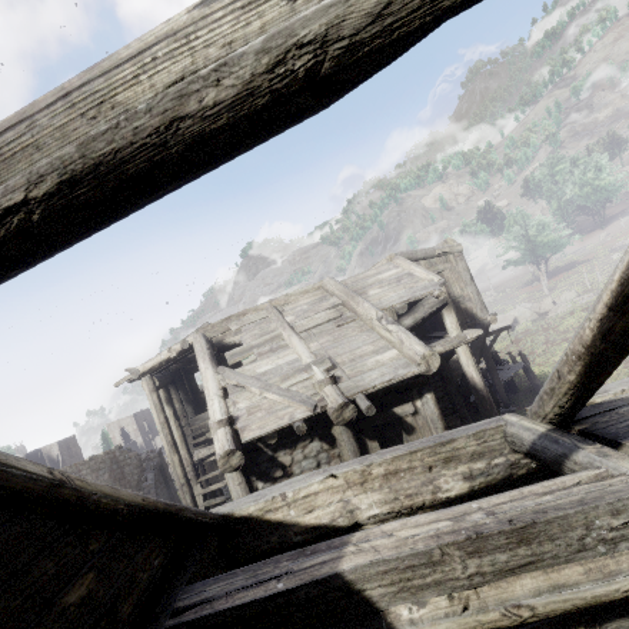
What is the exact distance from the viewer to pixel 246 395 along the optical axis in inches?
425

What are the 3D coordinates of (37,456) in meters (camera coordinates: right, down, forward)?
(-39.14, 20.25, 59.56)

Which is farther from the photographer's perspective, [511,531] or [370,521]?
[370,521]

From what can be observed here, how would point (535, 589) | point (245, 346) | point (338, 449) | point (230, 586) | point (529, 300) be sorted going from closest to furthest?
point (535, 589), point (230, 586), point (338, 449), point (245, 346), point (529, 300)

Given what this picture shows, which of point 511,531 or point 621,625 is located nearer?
point 511,531

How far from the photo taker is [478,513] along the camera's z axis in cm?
385

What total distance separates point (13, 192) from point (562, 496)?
4.21 metres

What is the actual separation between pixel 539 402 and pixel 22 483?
5.17 meters

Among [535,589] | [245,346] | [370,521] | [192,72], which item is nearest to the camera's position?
[192,72]

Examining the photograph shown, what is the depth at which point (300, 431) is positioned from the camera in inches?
369

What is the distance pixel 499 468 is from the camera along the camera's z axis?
19.4ft

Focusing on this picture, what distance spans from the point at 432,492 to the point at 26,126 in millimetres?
5842

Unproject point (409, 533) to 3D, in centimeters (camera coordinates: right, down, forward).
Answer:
(80, 188, 377)

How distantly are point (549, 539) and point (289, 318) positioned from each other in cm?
1082

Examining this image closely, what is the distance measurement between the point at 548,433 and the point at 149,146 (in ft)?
16.6

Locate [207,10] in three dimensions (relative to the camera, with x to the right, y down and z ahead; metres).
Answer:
(-0.33, -0.90, 1.47)

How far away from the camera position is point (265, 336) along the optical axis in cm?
1331

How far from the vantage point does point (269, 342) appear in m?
13.0

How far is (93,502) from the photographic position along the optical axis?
334 cm

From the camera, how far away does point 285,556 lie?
3943 mm

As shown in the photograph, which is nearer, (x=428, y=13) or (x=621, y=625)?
(x=428, y=13)

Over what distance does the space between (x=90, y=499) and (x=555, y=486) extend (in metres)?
3.89

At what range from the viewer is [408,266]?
15.1m
